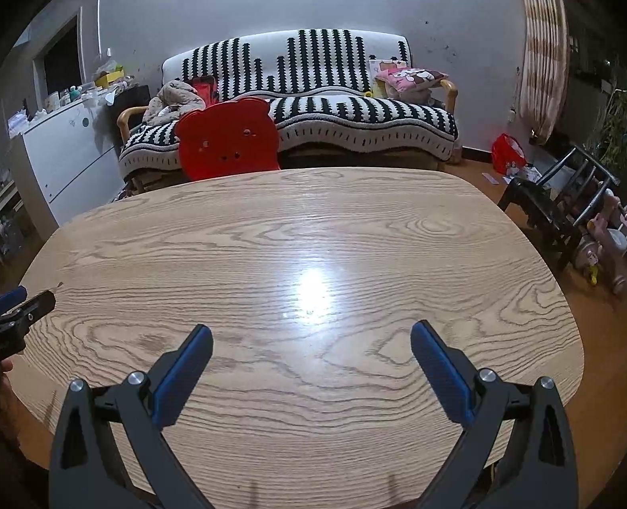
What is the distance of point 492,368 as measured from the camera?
0.594 ft

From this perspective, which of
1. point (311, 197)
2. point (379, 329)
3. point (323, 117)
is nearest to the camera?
point (379, 329)

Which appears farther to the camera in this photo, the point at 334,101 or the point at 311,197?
the point at 334,101

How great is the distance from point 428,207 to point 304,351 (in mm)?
313

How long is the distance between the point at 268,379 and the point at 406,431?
0.426 feet

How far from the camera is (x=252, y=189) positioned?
43.4cm

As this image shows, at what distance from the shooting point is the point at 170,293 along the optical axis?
0.877 ft

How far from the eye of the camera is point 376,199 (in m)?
0.394

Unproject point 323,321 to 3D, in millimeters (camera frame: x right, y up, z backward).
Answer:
(10, -67, -238)

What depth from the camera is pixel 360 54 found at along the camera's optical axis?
1080 mm

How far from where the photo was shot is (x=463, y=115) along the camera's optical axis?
57.29 inches

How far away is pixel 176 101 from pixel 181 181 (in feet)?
1.789

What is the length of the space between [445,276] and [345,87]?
1.345 m

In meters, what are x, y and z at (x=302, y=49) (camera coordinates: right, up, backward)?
(-0.064, 1.213, -1.068)

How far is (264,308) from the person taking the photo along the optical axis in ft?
0.826

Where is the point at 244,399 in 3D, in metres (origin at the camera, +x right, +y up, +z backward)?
(-0.060, -0.127, -0.182)

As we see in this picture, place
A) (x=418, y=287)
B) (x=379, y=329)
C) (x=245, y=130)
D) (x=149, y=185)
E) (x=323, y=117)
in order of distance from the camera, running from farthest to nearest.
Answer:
(x=149, y=185)
(x=323, y=117)
(x=245, y=130)
(x=418, y=287)
(x=379, y=329)

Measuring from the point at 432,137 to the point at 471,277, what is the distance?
0.891 metres

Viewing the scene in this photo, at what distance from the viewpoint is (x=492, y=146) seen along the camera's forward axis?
1.583 metres

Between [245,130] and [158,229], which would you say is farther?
[245,130]

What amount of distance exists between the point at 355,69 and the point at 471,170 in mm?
1148

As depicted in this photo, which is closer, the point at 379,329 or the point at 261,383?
the point at 261,383

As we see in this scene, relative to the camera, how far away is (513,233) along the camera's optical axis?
331mm
